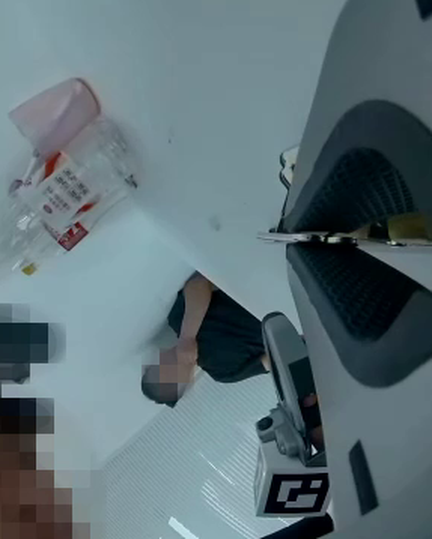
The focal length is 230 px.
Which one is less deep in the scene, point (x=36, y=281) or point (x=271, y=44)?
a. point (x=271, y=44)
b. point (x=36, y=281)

a

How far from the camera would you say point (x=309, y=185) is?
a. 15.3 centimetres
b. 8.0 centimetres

b

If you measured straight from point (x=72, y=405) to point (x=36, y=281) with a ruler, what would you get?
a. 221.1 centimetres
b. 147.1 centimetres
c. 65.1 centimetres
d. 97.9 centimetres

c

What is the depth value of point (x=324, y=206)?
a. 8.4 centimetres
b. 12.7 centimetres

a

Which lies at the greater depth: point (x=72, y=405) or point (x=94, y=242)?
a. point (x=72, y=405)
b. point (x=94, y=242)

a

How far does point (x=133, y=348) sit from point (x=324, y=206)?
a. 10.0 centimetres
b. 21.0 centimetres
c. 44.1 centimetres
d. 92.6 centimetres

d

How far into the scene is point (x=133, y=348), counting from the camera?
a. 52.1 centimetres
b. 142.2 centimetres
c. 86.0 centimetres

c

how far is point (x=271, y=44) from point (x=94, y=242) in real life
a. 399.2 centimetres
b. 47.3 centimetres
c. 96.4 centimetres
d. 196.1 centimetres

b

